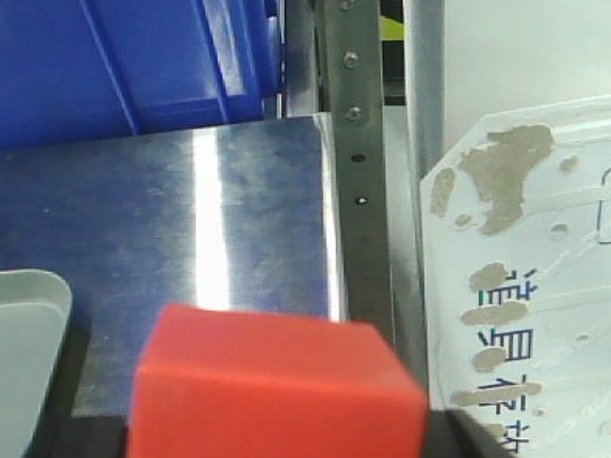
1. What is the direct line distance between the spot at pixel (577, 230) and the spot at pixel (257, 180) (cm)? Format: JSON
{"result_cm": 50.1}
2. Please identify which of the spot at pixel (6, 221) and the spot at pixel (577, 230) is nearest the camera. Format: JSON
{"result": "spot at pixel (6, 221)"}
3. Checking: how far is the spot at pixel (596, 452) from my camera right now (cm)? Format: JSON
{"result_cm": 110.7}
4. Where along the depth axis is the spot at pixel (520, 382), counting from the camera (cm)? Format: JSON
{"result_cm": 99.9}
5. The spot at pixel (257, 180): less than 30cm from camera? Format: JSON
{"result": false}
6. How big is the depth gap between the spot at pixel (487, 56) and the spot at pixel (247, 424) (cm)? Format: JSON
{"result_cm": 67.0}
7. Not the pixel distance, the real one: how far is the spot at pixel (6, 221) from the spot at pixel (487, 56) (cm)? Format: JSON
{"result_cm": 48.7}
